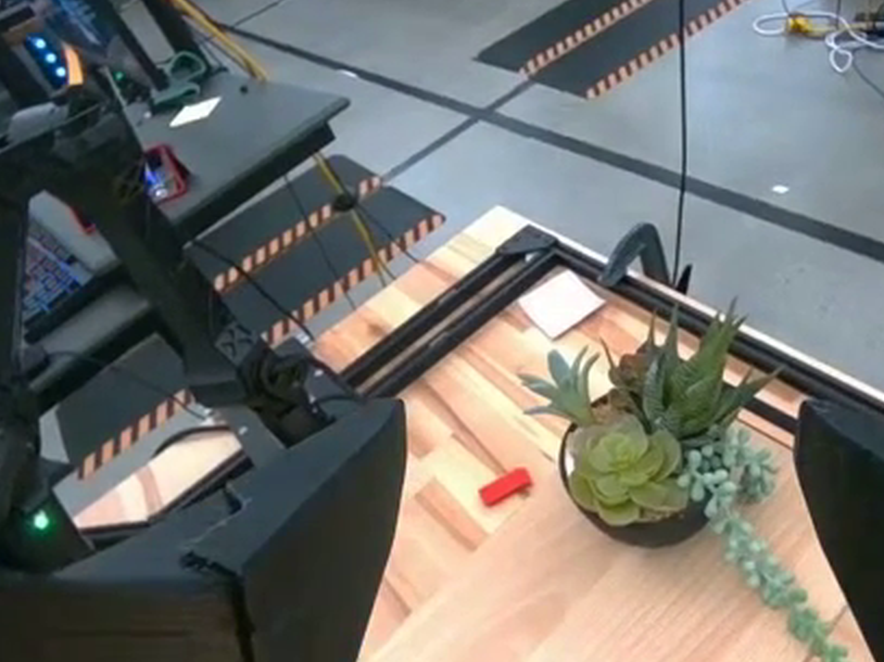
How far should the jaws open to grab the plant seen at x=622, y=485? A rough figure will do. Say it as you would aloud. six centimetres
